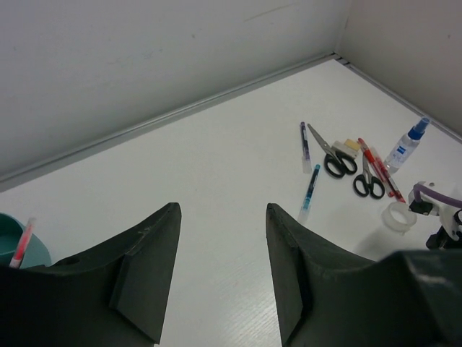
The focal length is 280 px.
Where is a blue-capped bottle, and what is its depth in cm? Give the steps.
Pixel: (409, 141)
Edge pixels: (387, 169), (427, 118)
Apparent span = √((427 - 387)² + (169 - 118)²) = 65 px
True span ≈ 12.2 cm
Depth = focal length · true span / apparent span = 280 · 12.2 / 65 = 52.6 cm
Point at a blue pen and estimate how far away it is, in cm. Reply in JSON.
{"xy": [305, 207], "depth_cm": 50.8}
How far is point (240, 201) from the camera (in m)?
0.513
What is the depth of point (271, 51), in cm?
74.6
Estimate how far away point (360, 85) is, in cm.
74.5
